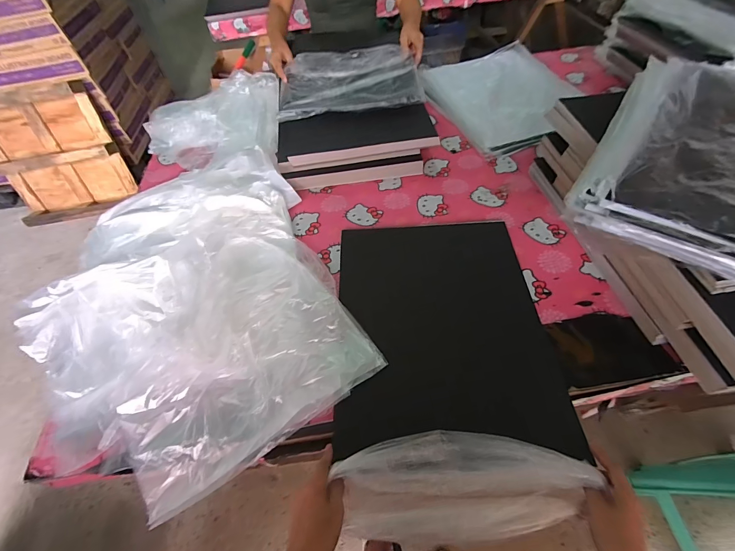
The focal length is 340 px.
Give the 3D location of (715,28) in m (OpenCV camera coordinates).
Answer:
(0.872, -0.619, 0.854)

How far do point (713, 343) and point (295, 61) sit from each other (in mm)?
1151

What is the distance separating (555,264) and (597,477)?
1.387ft

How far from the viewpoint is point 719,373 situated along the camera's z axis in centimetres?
49.8

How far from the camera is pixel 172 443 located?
1.814ft

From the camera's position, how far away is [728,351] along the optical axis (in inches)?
18.67

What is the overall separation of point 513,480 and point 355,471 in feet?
0.71

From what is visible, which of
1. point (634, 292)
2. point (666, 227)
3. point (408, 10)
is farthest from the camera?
point (408, 10)

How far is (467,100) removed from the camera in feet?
3.63

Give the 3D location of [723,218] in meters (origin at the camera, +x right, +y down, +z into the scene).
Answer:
(0.494, -0.079, 0.473)

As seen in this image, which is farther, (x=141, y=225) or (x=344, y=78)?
(x=344, y=78)

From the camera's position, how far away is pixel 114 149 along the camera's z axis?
2261 millimetres

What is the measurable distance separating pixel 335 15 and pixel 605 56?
100.7 cm

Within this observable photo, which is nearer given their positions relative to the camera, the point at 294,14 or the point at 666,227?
the point at 666,227

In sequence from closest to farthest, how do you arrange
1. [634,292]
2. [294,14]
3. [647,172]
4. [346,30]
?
[647,172] < [634,292] < [346,30] < [294,14]

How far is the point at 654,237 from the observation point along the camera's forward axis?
49.6 centimetres

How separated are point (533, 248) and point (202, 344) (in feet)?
2.31

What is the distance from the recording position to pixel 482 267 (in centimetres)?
74.0

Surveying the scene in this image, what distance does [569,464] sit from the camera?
45.4 centimetres

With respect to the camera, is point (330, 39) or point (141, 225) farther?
point (330, 39)

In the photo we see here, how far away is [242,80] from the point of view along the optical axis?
1.24 m

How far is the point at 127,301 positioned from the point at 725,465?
1667 millimetres

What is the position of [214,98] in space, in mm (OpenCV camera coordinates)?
(-515, -595, 1146)
